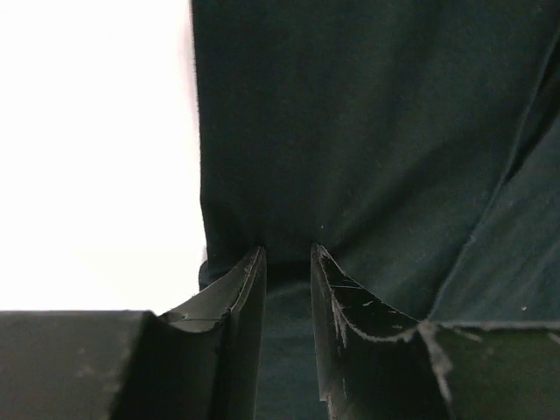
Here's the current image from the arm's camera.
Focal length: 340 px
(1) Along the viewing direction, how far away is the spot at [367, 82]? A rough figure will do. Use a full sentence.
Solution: Seen from the camera, the spot at [367, 82] lies at a depth of 5 in.
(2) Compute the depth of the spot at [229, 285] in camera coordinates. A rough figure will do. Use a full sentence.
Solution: Seen from the camera, the spot at [229, 285] lies at a depth of 4 in.
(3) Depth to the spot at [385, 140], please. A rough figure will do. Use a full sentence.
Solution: The estimated depth of the spot at [385, 140] from the camera is 5 in.
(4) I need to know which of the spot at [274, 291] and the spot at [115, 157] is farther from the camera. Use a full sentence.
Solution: Of the spot at [274, 291] and the spot at [115, 157], the one with the larger depth is the spot at [274, 291].
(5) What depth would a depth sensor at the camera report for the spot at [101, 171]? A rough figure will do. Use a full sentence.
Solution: The spot at [101, 171] lies at roughly 5 in from the camera.
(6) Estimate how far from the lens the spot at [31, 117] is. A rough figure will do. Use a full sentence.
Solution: The range from the camera to the spot at [31, 117] is 5 in.
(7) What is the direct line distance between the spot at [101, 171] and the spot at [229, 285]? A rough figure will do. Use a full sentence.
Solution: Taking depth into account, the spot at [101, 171] and the spot at [229, 285] are 3 in apart.
